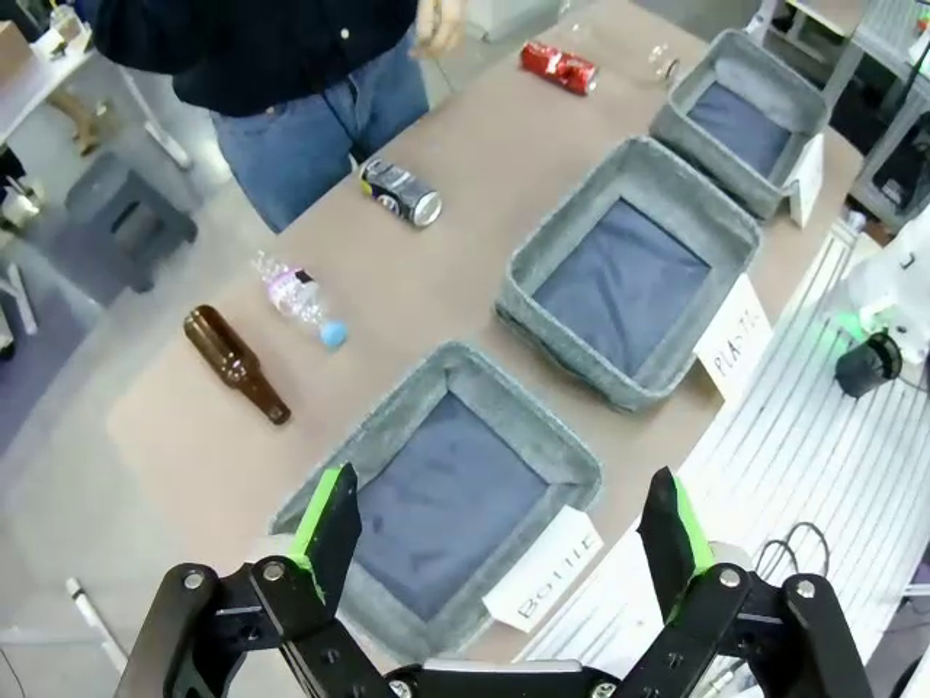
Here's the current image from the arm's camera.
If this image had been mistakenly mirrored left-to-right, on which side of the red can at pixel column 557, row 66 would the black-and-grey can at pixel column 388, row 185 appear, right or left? Right
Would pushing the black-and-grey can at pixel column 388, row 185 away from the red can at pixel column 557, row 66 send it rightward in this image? No
